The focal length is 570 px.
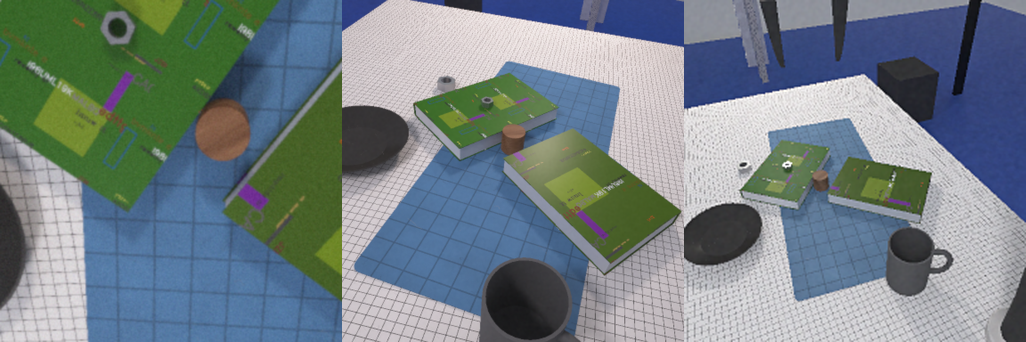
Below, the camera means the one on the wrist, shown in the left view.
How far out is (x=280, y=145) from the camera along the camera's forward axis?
1.270 ft

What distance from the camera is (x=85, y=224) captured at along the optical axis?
0.447 metres

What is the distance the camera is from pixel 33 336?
482 millimetres

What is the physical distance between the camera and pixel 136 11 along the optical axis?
14.73 inches

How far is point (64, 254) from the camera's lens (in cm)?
45.8

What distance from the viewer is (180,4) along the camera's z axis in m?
0.370

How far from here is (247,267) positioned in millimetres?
445
